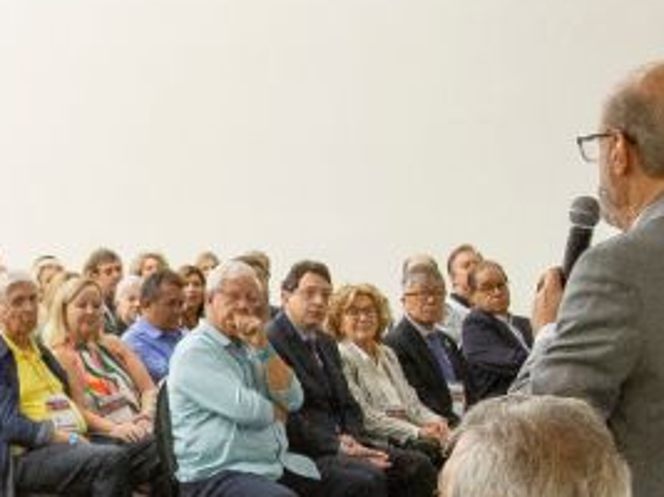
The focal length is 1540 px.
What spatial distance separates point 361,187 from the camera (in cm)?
1022

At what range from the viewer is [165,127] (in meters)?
11.1

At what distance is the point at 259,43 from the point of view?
10.6m

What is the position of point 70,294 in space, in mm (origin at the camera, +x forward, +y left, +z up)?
(6655, 1139, -199)

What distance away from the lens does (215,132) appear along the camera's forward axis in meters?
10.9

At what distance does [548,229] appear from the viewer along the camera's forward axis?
9535 mm

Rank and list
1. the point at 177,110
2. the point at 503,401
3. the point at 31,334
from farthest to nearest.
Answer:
the point at 177,110 → the point at 31,334 → the point at 503,401

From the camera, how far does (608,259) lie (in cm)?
222

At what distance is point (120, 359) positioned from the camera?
22.6ft

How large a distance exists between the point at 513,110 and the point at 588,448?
812 centimetres

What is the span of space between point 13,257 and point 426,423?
6070mm

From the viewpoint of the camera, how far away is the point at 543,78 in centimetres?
961

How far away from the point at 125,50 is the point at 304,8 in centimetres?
156

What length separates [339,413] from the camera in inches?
240

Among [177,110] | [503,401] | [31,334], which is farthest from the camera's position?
[177,110]

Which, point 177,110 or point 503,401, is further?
point 177,110

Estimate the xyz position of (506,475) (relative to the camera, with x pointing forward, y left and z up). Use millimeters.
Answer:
(1664, -184, -243)

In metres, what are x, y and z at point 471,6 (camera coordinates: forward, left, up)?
(9.85, -0.85, 1.50)

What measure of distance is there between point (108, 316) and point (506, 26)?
128 inches

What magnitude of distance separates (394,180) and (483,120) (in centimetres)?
71

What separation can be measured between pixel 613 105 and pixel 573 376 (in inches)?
16.7
